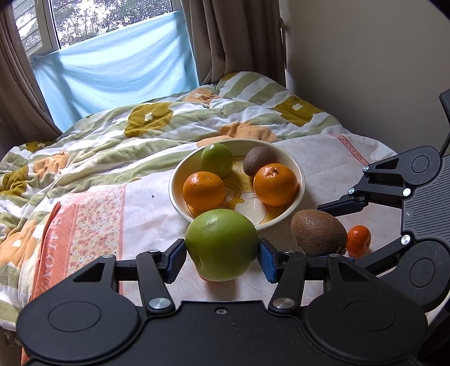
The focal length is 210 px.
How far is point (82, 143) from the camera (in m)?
0.889
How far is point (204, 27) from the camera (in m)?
0.917
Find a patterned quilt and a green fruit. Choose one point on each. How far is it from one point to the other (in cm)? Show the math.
Patterned quilt: at (121, 145), depth ≈ 81.8 cm
Green fruit: at (221, 239), depth ≈ 13.4 cm
Offset across the image ≈ 50.2 cm
Depth offset = 81.8 - 13.4 = 68.4 cm
Straight-line distance = sqrt(offset across the image^2 + depth offset^2) = sqrt(50.2^2 + 68.4^2) = 84.8 cm
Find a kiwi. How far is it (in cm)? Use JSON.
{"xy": [317, 231], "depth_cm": 17.0}
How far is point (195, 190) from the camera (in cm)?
27.3
